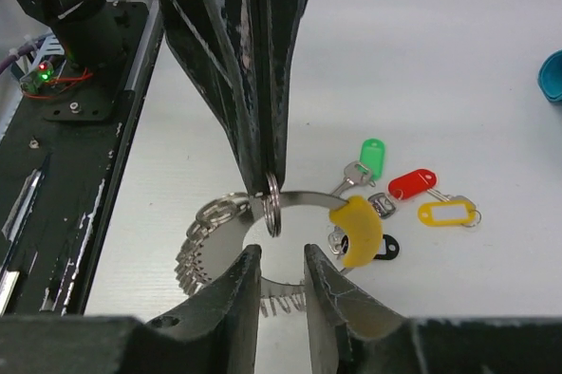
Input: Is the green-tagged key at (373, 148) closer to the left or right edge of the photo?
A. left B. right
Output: B
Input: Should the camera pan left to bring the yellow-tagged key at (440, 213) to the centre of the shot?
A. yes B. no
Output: B
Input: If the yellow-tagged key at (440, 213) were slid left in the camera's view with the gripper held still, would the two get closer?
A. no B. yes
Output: B
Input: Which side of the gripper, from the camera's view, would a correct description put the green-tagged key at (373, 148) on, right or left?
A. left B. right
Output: B
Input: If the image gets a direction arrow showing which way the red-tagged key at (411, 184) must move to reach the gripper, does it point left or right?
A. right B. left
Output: B
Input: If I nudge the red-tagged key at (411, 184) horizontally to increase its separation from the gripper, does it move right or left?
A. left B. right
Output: B
